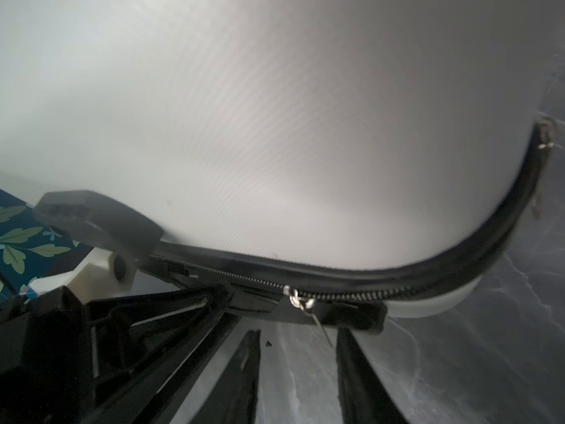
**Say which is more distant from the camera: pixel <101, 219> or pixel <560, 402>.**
Pixel <560, 402>.

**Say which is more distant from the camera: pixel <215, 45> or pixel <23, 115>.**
Pixel <23, 115>.

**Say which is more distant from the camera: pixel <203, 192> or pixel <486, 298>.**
Pixel <486, 298>.

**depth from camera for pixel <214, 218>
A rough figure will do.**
Approx. 8 cm.

